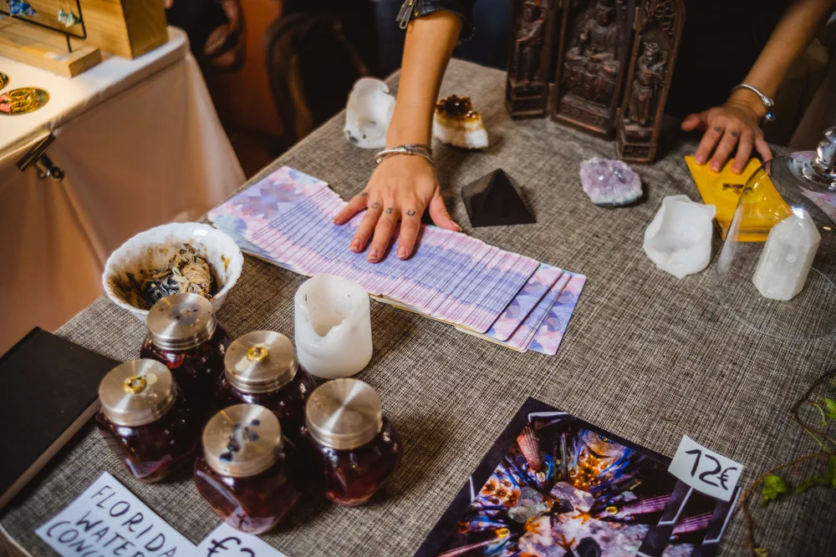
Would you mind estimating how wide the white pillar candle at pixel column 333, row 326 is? 2.8 inches
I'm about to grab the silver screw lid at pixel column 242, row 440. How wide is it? 2.5 inches
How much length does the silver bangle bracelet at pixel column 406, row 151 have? 2.7 inches
